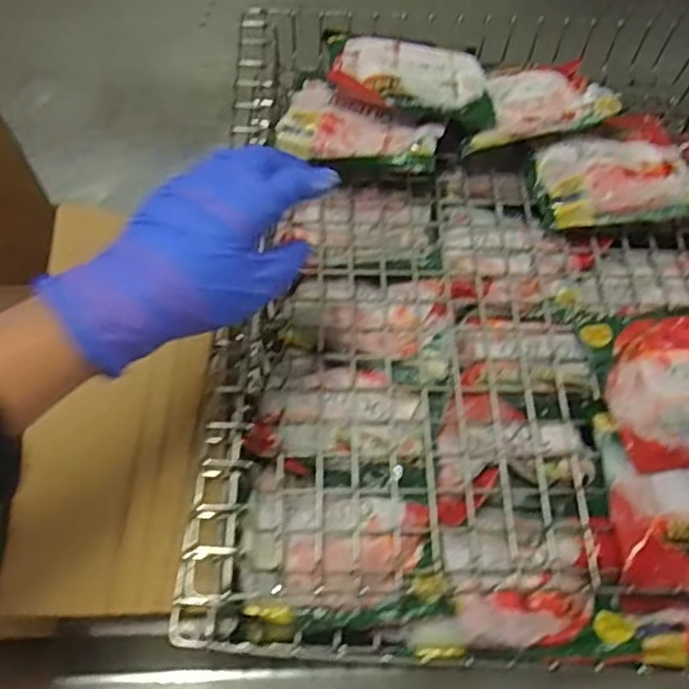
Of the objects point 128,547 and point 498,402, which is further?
point 498,402

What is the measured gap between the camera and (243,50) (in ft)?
1.903

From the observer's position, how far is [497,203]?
57.3 centimetres

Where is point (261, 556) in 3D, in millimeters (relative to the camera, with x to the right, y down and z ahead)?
(-54, 137, 428)

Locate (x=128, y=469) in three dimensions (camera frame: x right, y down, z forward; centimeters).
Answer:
(-14.0, 8.1, 43.1)

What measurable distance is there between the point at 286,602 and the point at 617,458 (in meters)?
0.238

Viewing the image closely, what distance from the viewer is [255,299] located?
36.2 cm

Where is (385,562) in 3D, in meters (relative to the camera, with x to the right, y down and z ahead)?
(0.026, 0.141, 0.428)

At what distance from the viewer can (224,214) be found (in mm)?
355

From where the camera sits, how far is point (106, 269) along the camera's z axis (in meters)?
0.336

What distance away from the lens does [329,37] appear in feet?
2.041

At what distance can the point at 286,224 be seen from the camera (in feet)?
1.815

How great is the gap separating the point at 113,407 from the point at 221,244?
16.0cm

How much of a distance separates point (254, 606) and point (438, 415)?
18.5 cm

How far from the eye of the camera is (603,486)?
1.478ft

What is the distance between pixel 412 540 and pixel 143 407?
0.200 metres

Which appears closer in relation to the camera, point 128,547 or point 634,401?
point 128,547

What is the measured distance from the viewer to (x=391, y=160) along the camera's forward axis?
544 millimetres

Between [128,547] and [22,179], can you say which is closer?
[128,547]

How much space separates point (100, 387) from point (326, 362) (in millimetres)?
161

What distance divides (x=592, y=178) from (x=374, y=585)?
37.2 cm

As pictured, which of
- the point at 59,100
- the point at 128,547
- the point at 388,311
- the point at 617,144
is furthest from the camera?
the point at 59,100

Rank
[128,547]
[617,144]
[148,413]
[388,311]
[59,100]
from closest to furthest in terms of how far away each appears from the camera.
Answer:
1. [128,547]
2. [148,413]
3. [388,311]
4. [617,144]
5. [59,100]
